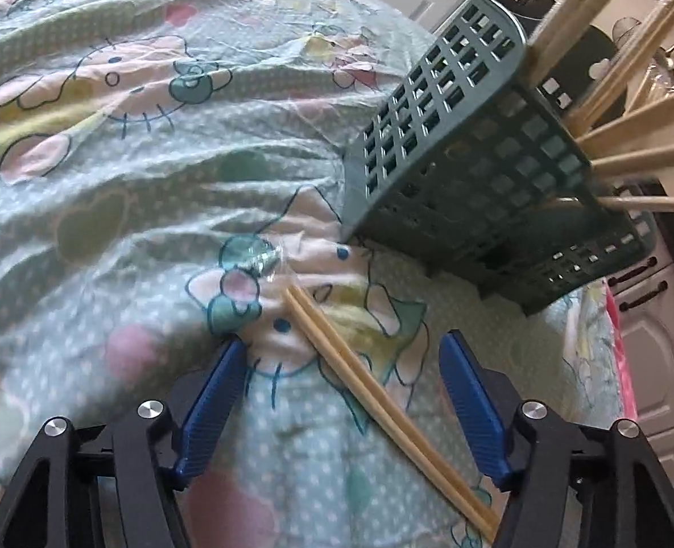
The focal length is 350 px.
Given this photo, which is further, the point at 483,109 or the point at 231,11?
the point at 231,11

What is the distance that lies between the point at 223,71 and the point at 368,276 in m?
0.14

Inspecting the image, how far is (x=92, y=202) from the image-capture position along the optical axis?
0.10m

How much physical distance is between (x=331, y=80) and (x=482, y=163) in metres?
0.14

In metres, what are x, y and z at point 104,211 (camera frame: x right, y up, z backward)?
(-0.084, 0.021, -0.104)

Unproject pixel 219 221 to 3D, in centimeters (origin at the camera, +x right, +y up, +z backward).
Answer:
(-4.6, 2.0, -13.2)

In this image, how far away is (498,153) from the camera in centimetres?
11.9

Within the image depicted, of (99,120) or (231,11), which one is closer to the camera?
(99,120)

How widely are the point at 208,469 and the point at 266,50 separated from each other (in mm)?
237

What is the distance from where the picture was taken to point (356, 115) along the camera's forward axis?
214mm

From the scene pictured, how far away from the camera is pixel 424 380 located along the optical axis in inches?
6.16

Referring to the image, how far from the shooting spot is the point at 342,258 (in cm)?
15.8

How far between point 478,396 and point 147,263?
4.43 inches

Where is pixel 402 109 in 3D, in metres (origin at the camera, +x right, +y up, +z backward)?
(0.031, 0.077, -0.151)

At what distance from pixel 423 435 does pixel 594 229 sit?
139 mm

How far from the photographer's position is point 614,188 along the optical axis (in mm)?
129

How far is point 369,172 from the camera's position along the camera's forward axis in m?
0.17

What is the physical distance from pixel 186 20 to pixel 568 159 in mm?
236

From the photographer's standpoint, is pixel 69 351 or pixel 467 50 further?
pixel 467 50

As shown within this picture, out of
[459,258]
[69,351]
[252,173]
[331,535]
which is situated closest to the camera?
[69,351]

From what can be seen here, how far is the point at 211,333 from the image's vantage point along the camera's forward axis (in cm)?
11.1

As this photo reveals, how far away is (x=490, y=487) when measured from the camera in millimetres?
151

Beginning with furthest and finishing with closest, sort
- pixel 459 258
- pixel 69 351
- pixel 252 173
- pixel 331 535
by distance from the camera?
pixel 459 258, pixel 252 173, pixel 331 535, pixel 69 351
